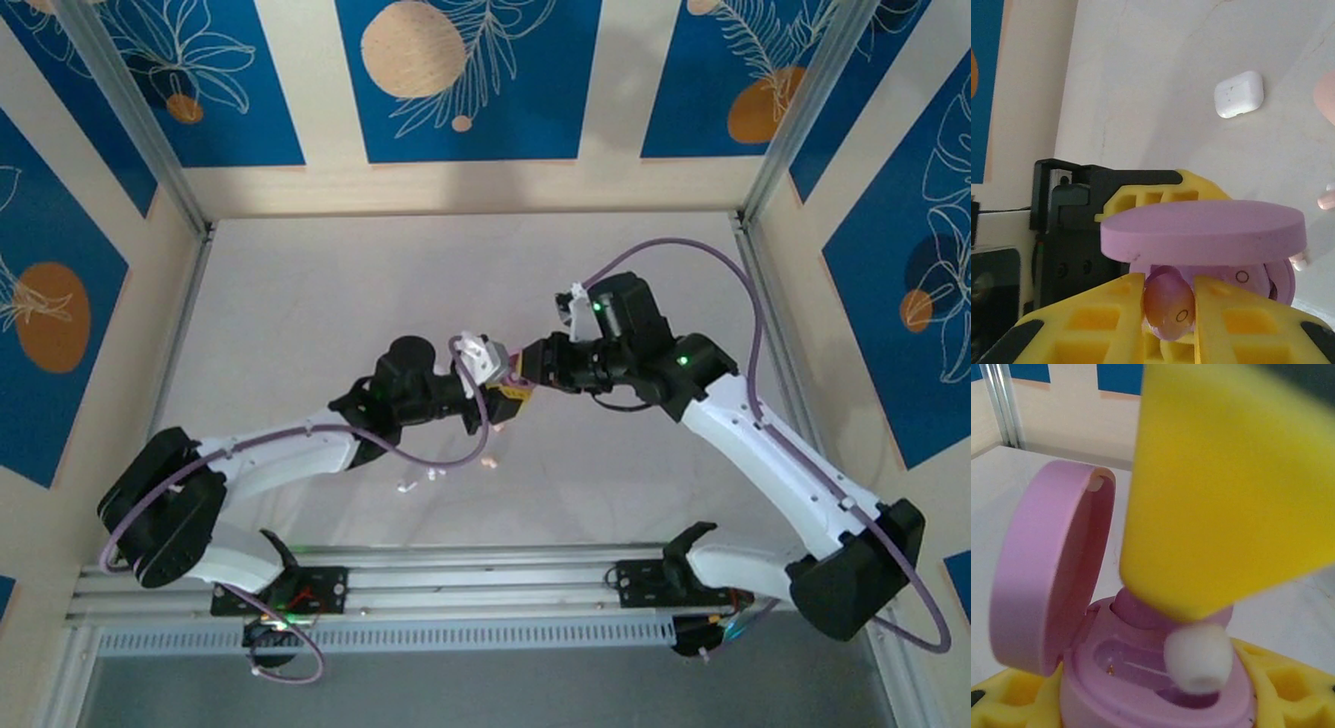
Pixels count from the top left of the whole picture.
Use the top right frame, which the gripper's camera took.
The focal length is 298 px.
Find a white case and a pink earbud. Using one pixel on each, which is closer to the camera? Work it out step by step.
White case: pixel (1239, 94), depth ~ 33.0 cm
Pink earbud: pixel (1330, 198), depth ~ 26.9 cm
Depths: 26.9 < 33.0
Closer: pink earbud
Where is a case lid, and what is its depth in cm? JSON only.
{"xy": [1202, 231], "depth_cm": 6.9}
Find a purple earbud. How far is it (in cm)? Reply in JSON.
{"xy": [1169, 302], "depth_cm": 8.3}
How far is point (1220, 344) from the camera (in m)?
0.056
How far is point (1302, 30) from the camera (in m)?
0.304
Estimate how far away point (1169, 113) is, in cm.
43.4
